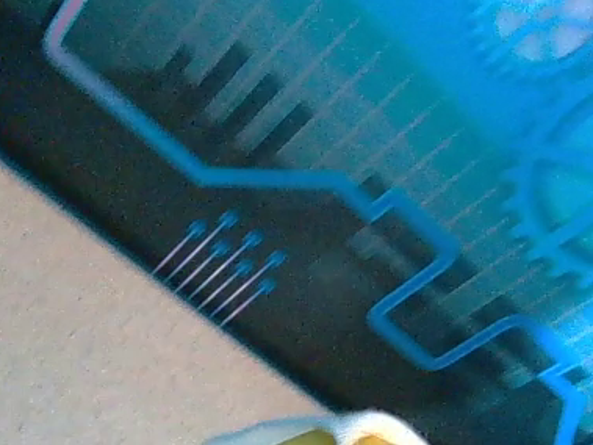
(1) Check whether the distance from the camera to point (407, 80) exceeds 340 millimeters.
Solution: Yes
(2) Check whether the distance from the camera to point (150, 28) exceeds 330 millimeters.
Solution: Yes
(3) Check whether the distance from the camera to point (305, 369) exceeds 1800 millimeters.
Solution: No
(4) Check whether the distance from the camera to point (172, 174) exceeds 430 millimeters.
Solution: Yes
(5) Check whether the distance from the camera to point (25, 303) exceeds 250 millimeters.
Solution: Yes
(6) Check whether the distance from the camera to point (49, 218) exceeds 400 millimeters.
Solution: Yes
